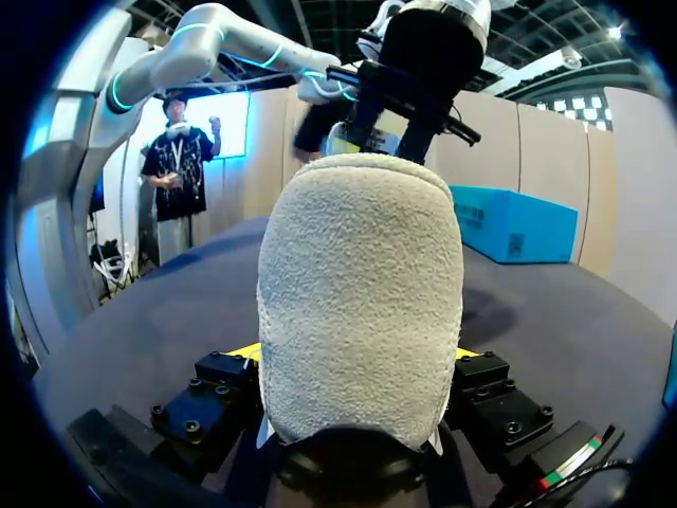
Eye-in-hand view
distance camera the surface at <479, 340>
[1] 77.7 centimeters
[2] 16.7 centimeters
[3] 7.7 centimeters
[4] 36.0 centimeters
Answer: 2
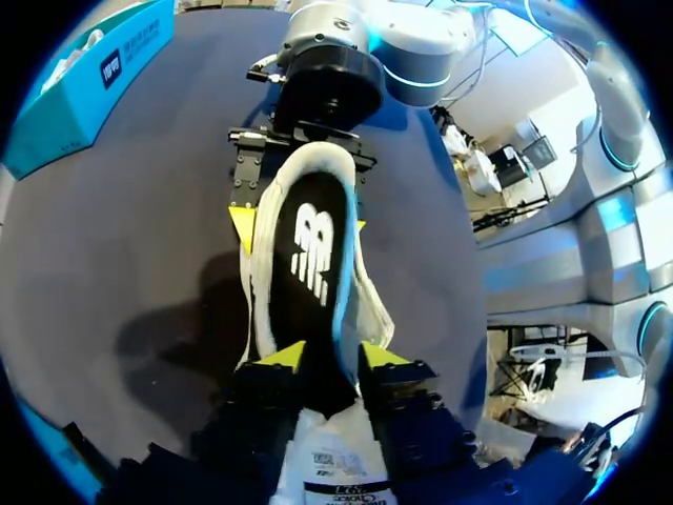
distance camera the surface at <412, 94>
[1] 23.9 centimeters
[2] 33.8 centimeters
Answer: 1
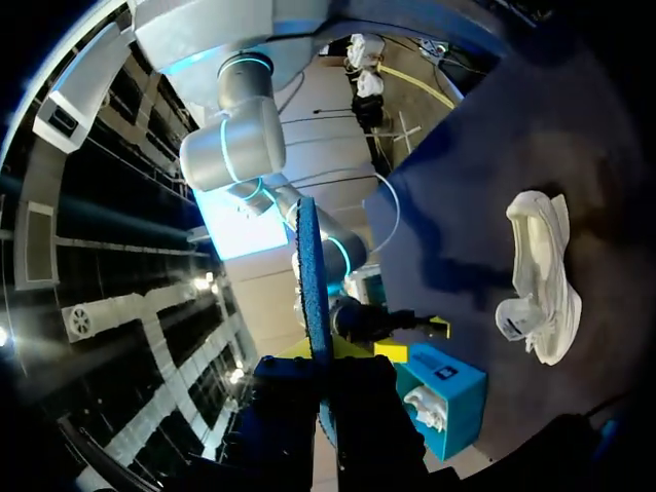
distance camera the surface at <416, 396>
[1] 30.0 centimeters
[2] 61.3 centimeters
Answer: 2
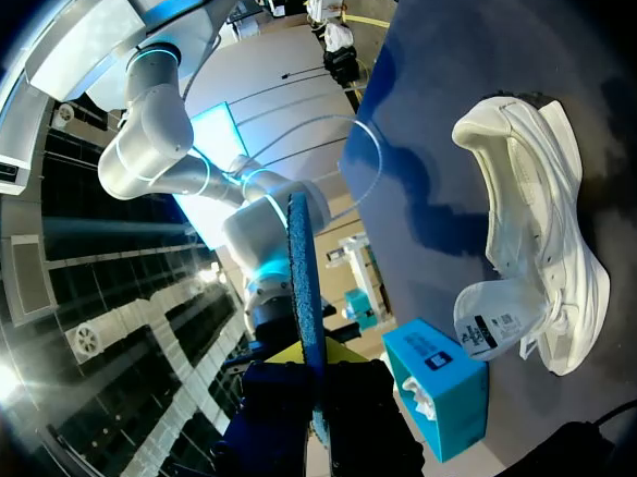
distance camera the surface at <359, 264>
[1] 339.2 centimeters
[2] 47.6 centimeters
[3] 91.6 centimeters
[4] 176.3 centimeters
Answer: 4
